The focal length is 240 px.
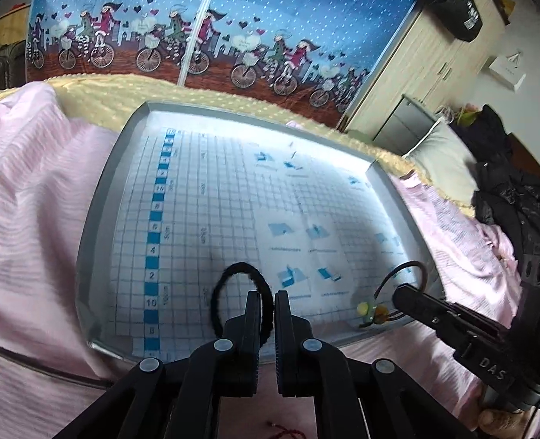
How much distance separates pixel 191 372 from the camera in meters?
0.06

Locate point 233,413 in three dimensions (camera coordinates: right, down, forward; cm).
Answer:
(-2.2, 11.8, 10.9)

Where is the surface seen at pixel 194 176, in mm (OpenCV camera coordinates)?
(-70, -41, 213)

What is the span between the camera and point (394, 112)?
1085 mm

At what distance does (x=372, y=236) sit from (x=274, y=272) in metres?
0.15

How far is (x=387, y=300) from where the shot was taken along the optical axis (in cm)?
22.1

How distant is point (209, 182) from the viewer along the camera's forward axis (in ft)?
0.71

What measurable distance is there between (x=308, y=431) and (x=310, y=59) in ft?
3.34

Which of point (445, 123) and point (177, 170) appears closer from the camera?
point (177, 170)

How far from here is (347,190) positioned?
0.31 metres

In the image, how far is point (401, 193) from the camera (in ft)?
1.04

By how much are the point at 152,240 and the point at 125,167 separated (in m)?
0.08

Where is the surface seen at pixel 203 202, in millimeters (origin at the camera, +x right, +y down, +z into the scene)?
(-57, -16, 200)

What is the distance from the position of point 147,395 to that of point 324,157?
336 millimetres

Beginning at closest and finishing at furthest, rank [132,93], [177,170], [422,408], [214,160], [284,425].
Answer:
1. [422,408]
2. [284,425]
3. [177,170]
4. [214,160]
5. [132,93]

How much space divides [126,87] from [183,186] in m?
0.23

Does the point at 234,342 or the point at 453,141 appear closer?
the point at 234,342

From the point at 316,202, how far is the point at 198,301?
170 millimetres

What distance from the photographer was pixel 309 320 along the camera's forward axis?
0.573 ft

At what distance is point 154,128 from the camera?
230 millimetres

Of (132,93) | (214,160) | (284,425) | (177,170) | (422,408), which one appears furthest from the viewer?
(132,93)

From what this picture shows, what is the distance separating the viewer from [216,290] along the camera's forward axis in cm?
16.0

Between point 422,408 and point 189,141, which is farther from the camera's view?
point 189,141
